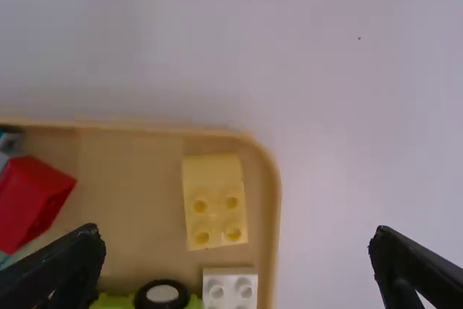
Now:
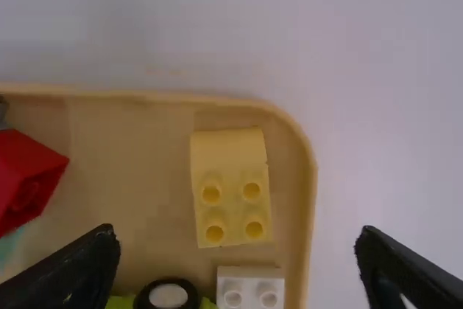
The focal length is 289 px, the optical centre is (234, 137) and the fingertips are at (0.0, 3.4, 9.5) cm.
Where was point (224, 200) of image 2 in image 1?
[210, 211]
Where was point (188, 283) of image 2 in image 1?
[179, 284]
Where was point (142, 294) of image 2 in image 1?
[140, 293]
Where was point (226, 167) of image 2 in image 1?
[211, 184]
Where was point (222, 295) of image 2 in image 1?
[208, 291]
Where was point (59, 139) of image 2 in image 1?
[68, 163]
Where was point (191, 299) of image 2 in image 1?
[182, 295]
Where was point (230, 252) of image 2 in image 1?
[213, 256]
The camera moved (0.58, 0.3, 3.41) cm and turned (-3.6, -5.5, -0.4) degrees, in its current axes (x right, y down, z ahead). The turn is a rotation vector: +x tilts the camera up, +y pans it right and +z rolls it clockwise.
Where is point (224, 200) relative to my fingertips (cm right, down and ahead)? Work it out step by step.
Match in image 1: (210, 211)
Lens distortion: small, but the parallax is too slight for a reliable depth
Depth by eye ≈ 12.0 cm
Right of the camera = (x - centre x) × depth / focal length = (224 - 234) × 12.0 / 289 = -0.4 cm
Down from the camera = (y - centre y) × depth / focal length = (200 - 137) × 12.0 / 289 = 2.6 cm
Offset = (right, down, depth) - fingertips = (-0.4, 2.6, 12.0) - (0.0, 3.4, 9.5) = (-0.4, -0.8, 2.5) cm
If I closed now, would that point be between the fingertips? no
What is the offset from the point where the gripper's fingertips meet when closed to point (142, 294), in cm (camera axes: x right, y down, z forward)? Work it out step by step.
Match in image 1: (140, 293)
Lens distortion: small
Corrected for the turn = (140, 293) rotated by (3.6, 5.5, 0.4) degrees = (171, 266)
Disparity in x = 171 - 142 = 29 px
Pixels from centre = 171 - 234 = -63 px
Depth = (focal length × move right - pixels from centre × move ahead) / disparity = (289 × 0.58 - (-63) × 3.41) / 29 = (167.62 - (-214.83)) / 29 = 382.45 / 29 = 13.2 cm
Right of the camera ≈ -4.3 cm
Down from the camera ≈ 7.3 cm
Offset = (right, down, depth) - fingertips = (-4.3, 7.3, 13.2) - (0.0, 3.4, 9.5) = (-4.3, 3.9, 3.7) cm
If I closed now, would that point be between the fingertips? no
